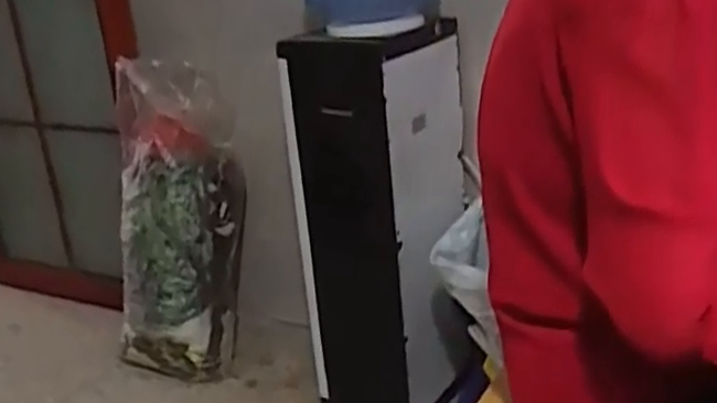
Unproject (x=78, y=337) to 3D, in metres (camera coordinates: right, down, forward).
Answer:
(-0.733, 0.357, 2.063)

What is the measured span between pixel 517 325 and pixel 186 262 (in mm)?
1105

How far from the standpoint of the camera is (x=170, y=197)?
1.746m

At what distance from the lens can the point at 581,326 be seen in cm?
68.5

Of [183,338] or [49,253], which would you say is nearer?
[183,338]

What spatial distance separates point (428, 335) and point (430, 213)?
301 mm

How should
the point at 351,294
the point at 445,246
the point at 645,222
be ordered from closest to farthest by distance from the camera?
the point at 645,222 < the point at 445,246 < the point at 351,294

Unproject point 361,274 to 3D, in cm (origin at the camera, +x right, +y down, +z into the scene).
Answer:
(0.5, 14.5, 156.5)

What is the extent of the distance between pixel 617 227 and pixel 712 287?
3.07 inches

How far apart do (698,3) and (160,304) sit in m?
1.396

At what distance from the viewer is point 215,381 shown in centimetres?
176.9

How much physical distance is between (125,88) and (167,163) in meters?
0.185

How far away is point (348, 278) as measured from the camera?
1587 mm

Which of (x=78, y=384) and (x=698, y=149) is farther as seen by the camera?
(x=78, y=384)

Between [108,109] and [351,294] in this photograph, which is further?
[108,109]

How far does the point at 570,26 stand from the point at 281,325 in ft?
4.930

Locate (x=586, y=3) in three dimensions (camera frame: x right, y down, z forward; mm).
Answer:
(175, -152, 608)

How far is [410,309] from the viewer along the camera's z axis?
149.6cm

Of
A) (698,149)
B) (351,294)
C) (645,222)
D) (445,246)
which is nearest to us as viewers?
(645,222)

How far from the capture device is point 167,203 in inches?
68.79

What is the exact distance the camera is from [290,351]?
6.436 ft

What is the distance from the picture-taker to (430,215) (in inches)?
50.81

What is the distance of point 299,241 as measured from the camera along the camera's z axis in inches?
68.96
